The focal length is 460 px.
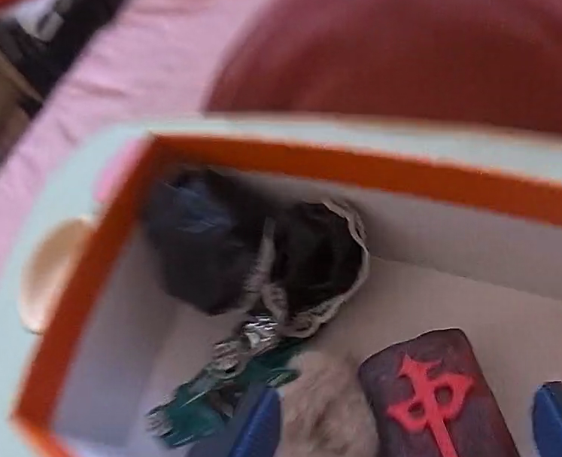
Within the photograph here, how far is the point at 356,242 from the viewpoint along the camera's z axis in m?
0.162

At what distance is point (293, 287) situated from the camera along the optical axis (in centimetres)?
16.1

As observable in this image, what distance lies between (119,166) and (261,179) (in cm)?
16.1

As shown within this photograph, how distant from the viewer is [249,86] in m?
0.266

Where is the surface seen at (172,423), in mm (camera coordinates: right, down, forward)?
(-45, 72, 165)

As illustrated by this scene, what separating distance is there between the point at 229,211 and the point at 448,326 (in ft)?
0.298

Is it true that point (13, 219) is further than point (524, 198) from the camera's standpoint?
Yes

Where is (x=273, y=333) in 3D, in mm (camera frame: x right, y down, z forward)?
(-3, 37, 163)

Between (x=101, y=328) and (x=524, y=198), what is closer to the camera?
(x=524, y=198)

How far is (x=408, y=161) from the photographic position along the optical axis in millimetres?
132

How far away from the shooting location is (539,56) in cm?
17.8

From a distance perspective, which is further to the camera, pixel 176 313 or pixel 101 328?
pixel 176 313

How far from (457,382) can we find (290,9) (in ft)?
0.744

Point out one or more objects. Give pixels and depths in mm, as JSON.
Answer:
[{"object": "orange box", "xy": [556, 203], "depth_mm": 112}]

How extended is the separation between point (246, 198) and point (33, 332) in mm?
178

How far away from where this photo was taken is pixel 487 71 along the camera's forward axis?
19.1 cm

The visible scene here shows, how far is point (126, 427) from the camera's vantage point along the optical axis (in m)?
0.184

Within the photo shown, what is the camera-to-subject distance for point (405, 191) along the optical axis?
0.142m
